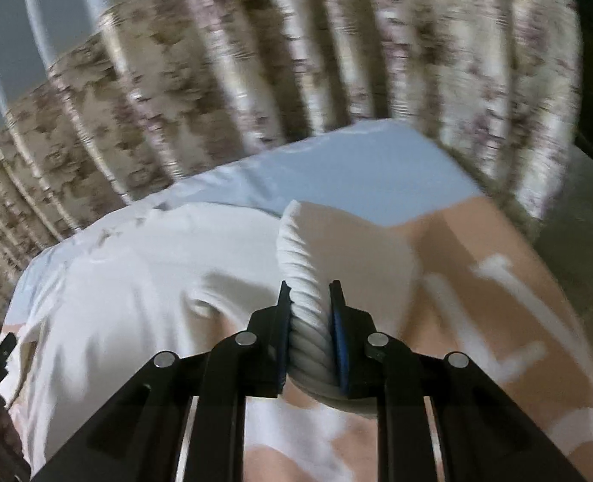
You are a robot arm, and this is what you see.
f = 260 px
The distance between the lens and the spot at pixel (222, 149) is 62.9cm.
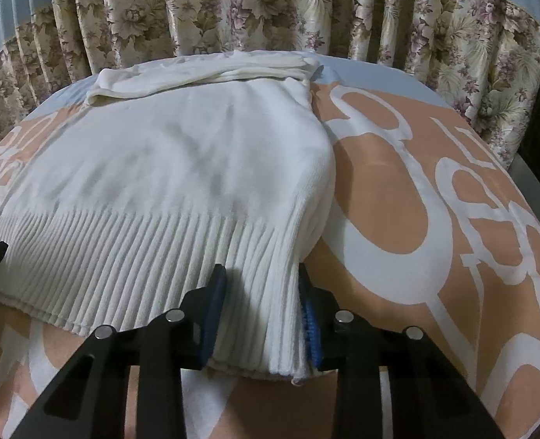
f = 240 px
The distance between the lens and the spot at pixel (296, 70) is 32.0cm.
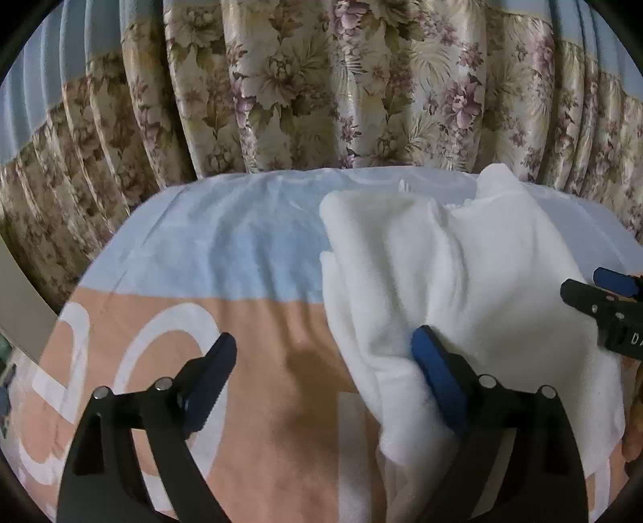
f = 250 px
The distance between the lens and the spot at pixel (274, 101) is 40.8cm.
